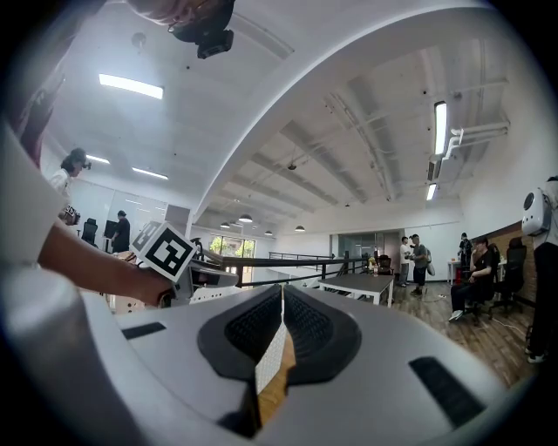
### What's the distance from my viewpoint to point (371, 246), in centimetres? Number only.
518.1

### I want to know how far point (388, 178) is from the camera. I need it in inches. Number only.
131.2

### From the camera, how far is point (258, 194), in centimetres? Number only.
581.8

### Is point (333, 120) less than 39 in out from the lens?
No.

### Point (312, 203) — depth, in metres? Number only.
6.621

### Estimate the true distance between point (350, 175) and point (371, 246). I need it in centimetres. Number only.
344.1

